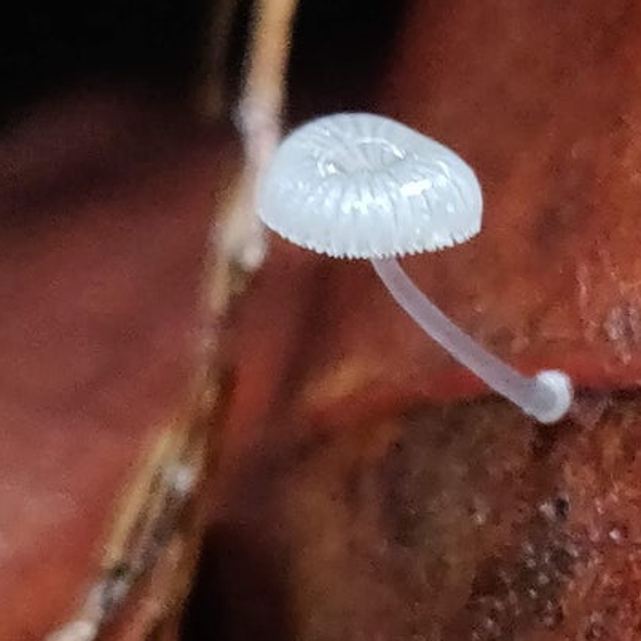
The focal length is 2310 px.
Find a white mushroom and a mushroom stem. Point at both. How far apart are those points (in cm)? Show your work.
White mushroom: pixel (394, 224), depth ≈ 6.2 cm
Mushroom stem: pixel (474, 354), depth ≈ 5.9 cm
Difference in the image plane ≈ 0.4 cm
Depth difference = 6.2 - 5.9 = 0.3 cm
Straight-line distance = √(difference in the image plane² + depth difference²) = √(0.4² + 0.3²) = 0.5 cm
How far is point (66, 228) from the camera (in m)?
0.083
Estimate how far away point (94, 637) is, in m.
0.064
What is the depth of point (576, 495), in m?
0.057
